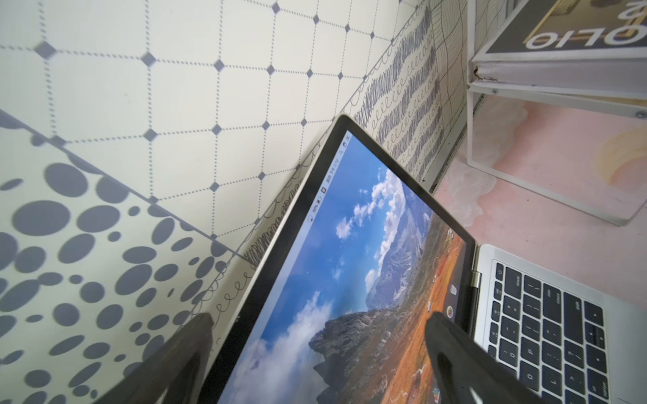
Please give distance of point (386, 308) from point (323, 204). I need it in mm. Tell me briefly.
About 89 millimeters apart.
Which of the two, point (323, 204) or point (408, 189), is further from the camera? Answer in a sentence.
Point (408, 189) is the more distant one.
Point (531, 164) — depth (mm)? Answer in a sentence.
It's roughly 383 millimeters from the lens.
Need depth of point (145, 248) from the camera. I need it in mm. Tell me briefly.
Estimated at 170 millimeters.
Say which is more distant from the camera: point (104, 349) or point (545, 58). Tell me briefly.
Point (545, 58).
